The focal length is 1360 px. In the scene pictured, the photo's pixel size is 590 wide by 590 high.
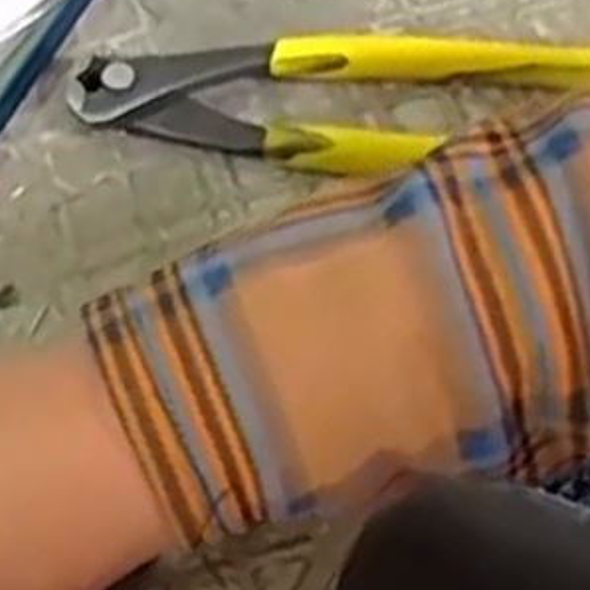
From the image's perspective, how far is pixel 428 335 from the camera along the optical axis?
0.890 feet

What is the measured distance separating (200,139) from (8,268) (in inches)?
2.75

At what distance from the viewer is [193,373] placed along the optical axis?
266mm

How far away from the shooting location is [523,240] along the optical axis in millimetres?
277

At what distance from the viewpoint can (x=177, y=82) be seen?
0.41m

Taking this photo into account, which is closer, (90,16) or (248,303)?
(248,303)

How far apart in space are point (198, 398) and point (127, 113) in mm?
163

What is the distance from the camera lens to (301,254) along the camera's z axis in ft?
0.92

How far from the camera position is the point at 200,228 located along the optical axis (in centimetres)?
39.8

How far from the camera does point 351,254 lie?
0.903ft

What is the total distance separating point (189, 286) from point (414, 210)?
4.8cm

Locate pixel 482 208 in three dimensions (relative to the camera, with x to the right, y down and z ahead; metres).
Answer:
(0.037, -0.017, 0.283)

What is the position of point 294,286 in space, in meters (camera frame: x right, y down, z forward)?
(0.000, -0.002, 0.273)

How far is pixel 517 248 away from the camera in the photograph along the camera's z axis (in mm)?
277

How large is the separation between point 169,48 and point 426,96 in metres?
0.08

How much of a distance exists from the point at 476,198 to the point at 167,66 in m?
0.16

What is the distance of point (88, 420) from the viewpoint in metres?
0.27

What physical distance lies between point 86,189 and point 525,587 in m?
0.26

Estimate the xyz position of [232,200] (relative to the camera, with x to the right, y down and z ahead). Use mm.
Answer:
(-19, -27, 404)

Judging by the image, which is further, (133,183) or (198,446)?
(133,183)
